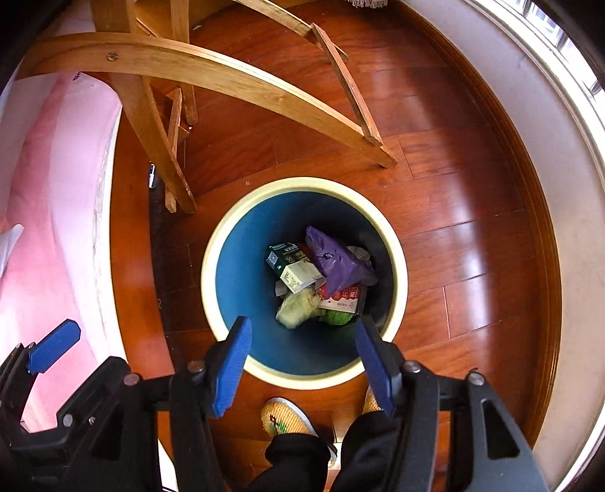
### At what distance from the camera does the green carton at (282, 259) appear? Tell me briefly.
It's roughly 35.8 cm from the lens.

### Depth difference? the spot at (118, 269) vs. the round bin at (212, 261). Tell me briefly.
The gap is 6.1 cm.

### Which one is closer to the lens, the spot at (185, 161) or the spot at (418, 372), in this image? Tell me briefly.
The spot at (418, 372) is nearer.

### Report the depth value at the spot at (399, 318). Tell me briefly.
Roughly 22.2 cm from the viewpoint.

